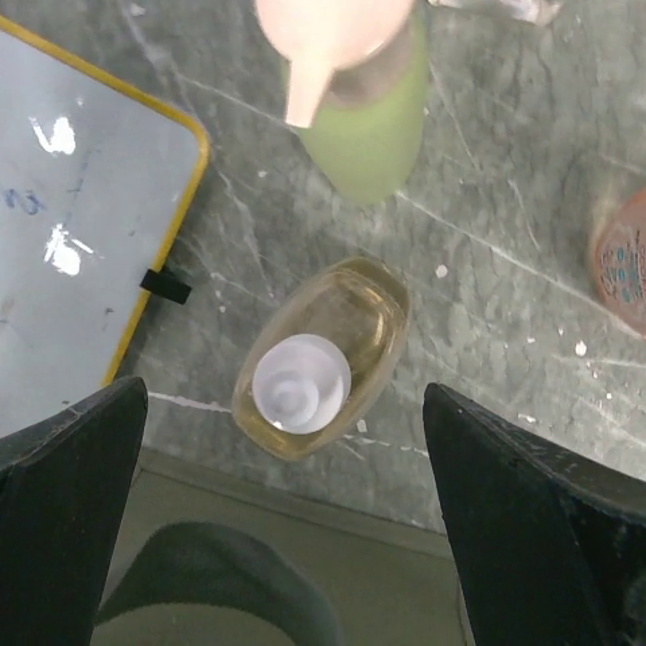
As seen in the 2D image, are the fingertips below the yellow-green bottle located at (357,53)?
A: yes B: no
A: yes
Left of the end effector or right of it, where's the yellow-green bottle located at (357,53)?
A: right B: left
A: right
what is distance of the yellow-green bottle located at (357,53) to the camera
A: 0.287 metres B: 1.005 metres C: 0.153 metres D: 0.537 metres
C: 0.153 metres
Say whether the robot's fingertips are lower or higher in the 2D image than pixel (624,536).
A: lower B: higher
B: higher
